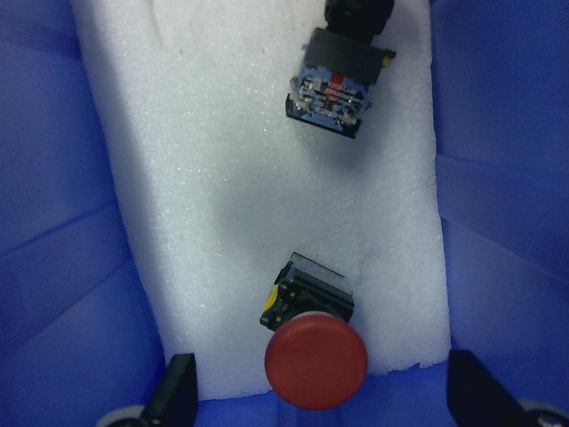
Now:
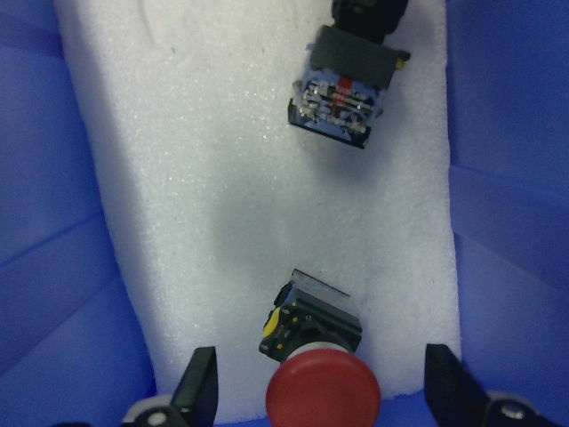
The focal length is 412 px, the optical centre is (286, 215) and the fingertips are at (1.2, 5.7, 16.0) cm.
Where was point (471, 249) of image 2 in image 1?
[458, 232]
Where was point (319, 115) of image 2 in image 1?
[314, 108]
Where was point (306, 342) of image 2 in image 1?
[301, 312]
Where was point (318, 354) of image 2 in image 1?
[310, 319]
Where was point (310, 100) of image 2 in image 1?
[305, 95]
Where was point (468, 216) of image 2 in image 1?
[455, 202]
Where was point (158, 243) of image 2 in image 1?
[167, 229]
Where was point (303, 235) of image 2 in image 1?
[301, 220]
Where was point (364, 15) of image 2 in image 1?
[354, 18]
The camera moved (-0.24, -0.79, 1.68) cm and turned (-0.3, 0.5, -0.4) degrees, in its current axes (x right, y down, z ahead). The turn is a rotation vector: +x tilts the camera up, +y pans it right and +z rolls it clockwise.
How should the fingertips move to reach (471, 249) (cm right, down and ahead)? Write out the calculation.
Same point in image 1: (458, 232)
Lens distortion: small
With the camera's turn undone = (458, 232) rotated by (0.3, -0.5, 0.4) degrees = (454, 231)
Shift in y = 231 - 249 = -18 px
Pixels from centre = 231 - 215 = 16 px
Depth = (focal length * move down - pixels from centre * move ahead) / shift = (412 * (-0.79) - 16 * 1.68) / (-18) = (-325.48 - 26.88) / (-18) = -352.36 / (-18) = 19.6 cm
Right of the camera = (x - centre x) * depth / focal length = (471 - 286) * 19.6 / 412 = 8.8 cm
Down from the camera = (y - centre y) * depth / focal length = (249 - 215) * 19.6 / 412 = 1.6 cm
Offset = (right, down, depth) - fingertips = (8.8, 1.6, 19.6) - (1.2, 5.7, 16.0) = (7.6, -4.1, 3.6) cm
Between the fingers? no
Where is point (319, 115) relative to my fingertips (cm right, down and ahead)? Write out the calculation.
Same point in image 1: (314, 108)
Lens distortion: small
With the camera's turn undone = (314, 108) rotated by (0.3, -0.5, 0.4) degrees = (311, 106)
Shift in y = 106 - 115 = -9 px, too small to triangulate
Estimated depth: about 16.2 cm
Right of the camera = (x - centre x) * depth / focal length = (319 - 286) * 16.2 / 412 = 1.3 cm
Down from the camera = (y - centre y) * depth / focal length = (115 - 215) * 16.2 / 412 = -3.9 cm
Offset = (right, down, depth) - fingertips = (1.3, -3.9, 16.2) - (1.2, 5.7, 16.0) = (0.1, -9.6, 0.2) cm
Between the fingers? no
